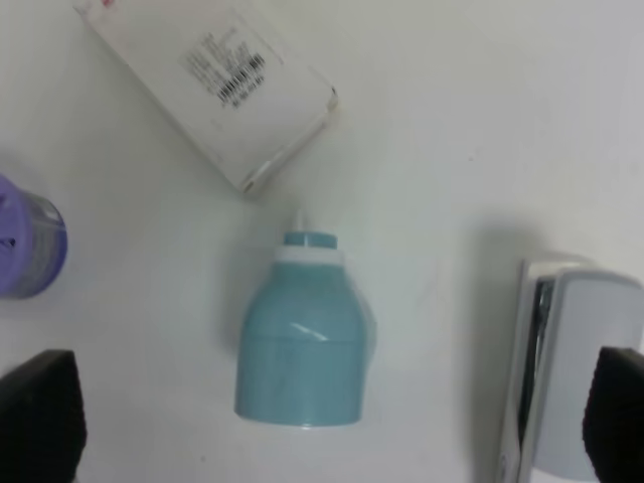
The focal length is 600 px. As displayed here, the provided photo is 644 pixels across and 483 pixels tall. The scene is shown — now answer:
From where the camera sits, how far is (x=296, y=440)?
13.67 inches

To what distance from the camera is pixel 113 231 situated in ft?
1.19

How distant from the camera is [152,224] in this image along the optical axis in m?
0.36

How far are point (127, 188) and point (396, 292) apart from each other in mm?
171

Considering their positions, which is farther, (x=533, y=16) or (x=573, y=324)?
(x=533, y=16)

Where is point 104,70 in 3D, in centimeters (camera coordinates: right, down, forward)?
(-12.9, -10.5, 36.7)

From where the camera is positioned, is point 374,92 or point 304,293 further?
point 374,92

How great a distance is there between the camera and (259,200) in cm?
35.9

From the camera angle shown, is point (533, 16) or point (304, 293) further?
point (533, 16)

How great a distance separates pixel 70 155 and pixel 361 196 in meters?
0.18

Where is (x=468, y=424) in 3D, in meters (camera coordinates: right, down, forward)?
(0.082, 0.099, 0.338)

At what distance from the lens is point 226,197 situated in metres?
0.36

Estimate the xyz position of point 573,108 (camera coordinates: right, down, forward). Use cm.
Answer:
(14.3, -7.7, 34.5)

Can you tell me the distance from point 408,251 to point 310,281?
94 mm

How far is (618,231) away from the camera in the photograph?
33.7 cm

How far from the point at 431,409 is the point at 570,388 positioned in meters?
0.09

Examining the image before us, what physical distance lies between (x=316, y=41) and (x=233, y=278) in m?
0.15

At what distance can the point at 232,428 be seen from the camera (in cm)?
34.8

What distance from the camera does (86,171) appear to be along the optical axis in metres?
0.37

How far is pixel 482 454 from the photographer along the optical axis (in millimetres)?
333

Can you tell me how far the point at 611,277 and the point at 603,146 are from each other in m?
0.11
